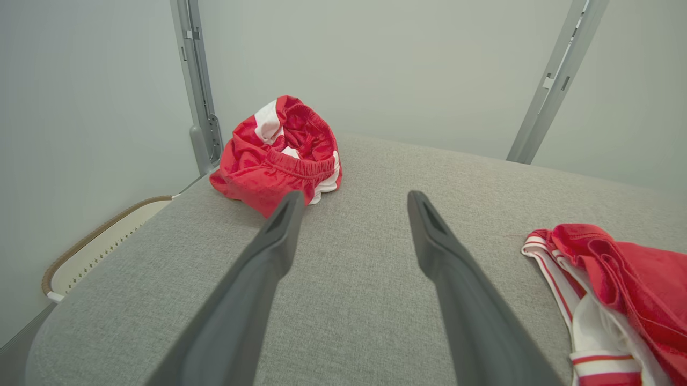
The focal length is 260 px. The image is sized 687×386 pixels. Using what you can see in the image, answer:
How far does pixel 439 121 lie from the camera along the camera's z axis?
75.7 centimetres

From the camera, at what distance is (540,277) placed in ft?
0.810

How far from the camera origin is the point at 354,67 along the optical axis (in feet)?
2.398

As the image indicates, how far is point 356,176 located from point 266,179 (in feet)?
0.516

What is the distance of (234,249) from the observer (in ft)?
0.842

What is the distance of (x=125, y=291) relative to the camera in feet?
0.714

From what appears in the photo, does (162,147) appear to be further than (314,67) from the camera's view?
No

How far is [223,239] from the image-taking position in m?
0.266

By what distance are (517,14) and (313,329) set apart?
0.782m

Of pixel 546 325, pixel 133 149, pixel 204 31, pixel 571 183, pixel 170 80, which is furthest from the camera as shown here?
pixel 204 31

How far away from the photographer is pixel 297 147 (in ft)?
1.269

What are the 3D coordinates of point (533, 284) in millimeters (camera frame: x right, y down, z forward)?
(179, 94, 240)

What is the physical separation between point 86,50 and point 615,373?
31.80 inches

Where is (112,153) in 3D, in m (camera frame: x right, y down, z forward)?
(-0.486, -0.066, 0.537)

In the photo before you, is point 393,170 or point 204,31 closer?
point 393,170

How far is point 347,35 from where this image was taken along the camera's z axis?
694mm

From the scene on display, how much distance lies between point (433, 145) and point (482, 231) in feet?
1.783

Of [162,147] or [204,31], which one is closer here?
[162,147]

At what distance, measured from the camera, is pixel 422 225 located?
0.091m

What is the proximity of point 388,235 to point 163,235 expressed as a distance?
240 millimetres

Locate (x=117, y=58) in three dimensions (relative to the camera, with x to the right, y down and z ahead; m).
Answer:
(-0.455, -0.254, 0.508)

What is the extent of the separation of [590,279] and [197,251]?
13.60 inches

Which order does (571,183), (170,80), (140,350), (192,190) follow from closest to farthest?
(140,350) → (192,190) → (571,183) → (170,80)
